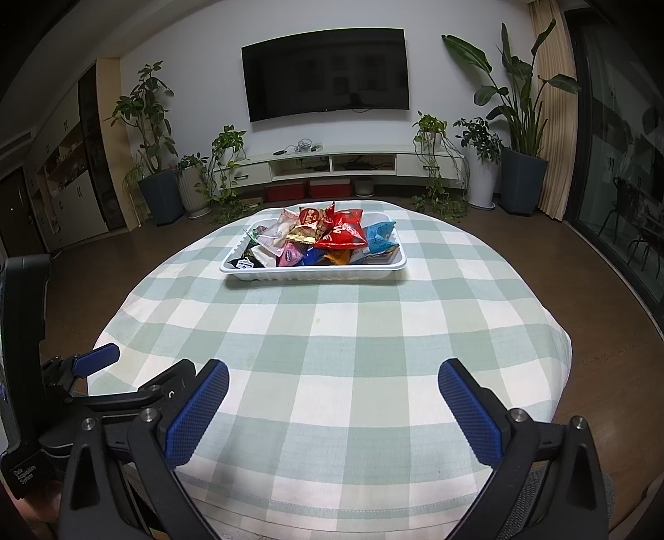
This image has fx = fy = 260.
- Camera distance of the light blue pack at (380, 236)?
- 366 millimetres.
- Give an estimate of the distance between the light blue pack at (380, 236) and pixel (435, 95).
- 2042 millimetres.
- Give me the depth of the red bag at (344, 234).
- 350 millimetres.
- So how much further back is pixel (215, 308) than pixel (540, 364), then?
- 128 millimetres.
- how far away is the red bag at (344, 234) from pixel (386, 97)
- 1958 millimetres.
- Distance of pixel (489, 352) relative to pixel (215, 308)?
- 353 millimetres.
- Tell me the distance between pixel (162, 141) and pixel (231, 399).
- 2643 millimetres.
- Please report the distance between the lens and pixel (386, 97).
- 1590 millimetres.
